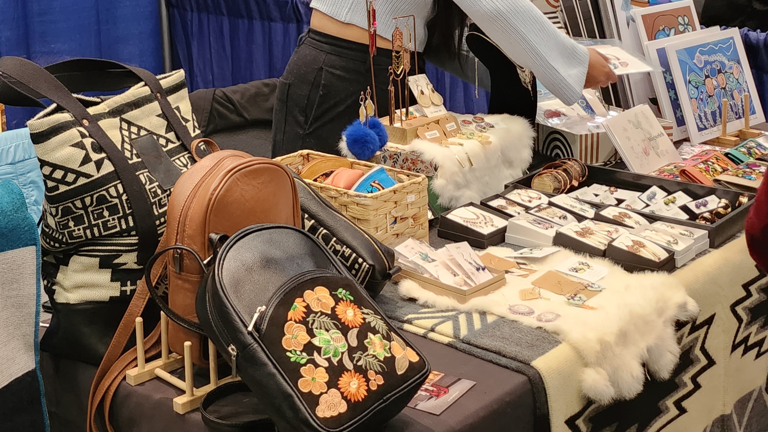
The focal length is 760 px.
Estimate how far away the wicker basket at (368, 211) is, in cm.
127.6
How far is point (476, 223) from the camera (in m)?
1.40
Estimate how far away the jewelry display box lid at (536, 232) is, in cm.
138.3
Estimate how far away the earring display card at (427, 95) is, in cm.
161.7
